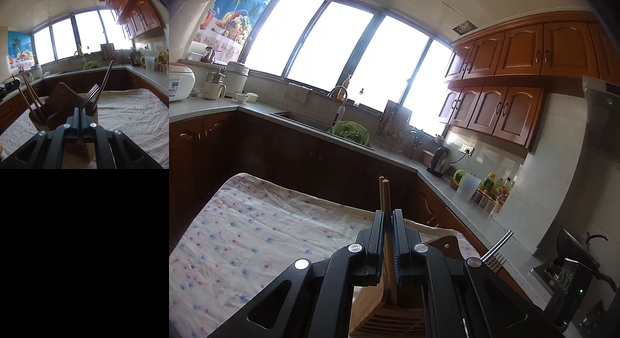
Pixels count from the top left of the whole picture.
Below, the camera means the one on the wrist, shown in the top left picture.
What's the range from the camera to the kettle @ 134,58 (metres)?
1.00 meters

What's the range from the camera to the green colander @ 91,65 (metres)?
1.38 meters

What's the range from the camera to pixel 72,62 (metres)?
1.69 meters

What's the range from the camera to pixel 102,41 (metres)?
1.62 meters

